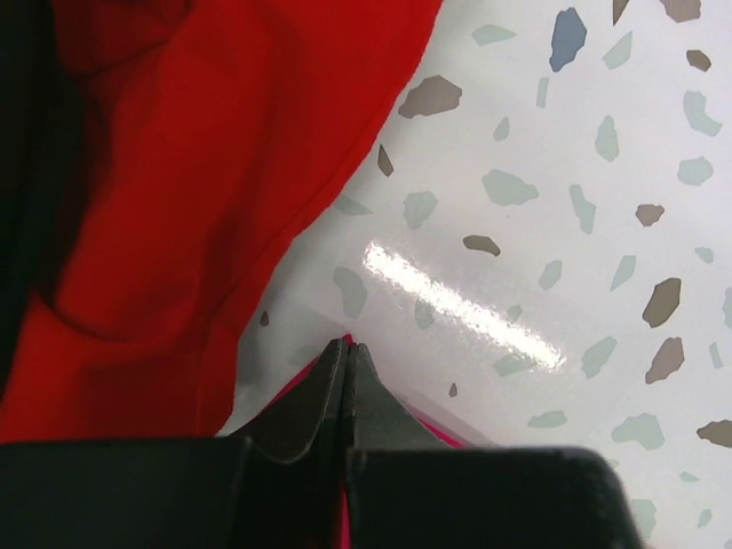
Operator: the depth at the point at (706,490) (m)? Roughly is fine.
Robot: 0.18 m
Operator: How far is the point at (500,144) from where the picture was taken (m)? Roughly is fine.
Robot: 0.16 m
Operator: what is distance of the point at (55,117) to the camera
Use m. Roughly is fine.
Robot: 0.08 m
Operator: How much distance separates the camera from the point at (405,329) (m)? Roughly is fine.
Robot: 0.16 m
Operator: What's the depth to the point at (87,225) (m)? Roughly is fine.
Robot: 0.08 m
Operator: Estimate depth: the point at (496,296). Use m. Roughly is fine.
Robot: 0.16 m
